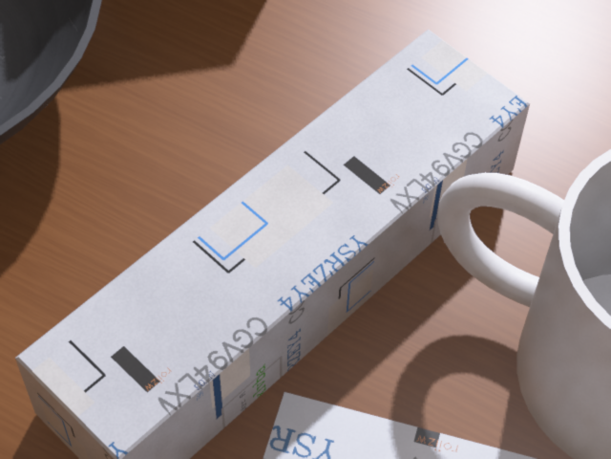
Prompt: Can you measure the mug at (559, 301) to the box at (272, 261)? Answer in a sentence.
Response: The estimated distance from the box at (272, 261) to the mug at (559, 301) is 9 cm.

Prompt: How far away from the viewer does the spot at pixel (301, 205) sit? Answer in a sentence.
Response: The range from the camera to the spot at pixel (301, 205) is 41 cm.

Prompt: Can you measure the spot at pixel (301, 205) to the spot at pixel (48, 47)? Answer in a sentence.
Response: The distance of the spot at pixel (301, 205) from the spot at pixel (48, 47) is about 13 cm.

Prompt: How far away does the spot at pixel (104, 195) sit from the point where this was shot? Answer in a sentence.
Response: The spot at pixel (104, 195) has a depth from the camera of 46 cm.

Prompt: How far is the spot at pixel (465, 369) from me, looking through this camera? Answer in a sentence.
Response: The spot at pixel (465, 369) appears at a camera distance of 43 cm.

Prompt: How far is the box at (272, 261) from me, looking through this camera? Use a full sentence.
Response: The distance from the camera to the box at (272, 261) comes out to 40 cm.

Prompt: Which sits closer to the camera, the mug at (559, 301) or the spot at pixel (452, 114), in this frame? Answer in a sentence.
Response: When the mug at (559, 301) and the spot at pixel (452, 114) are compared by distance to the camera, the closer is the mug at (559, 301).

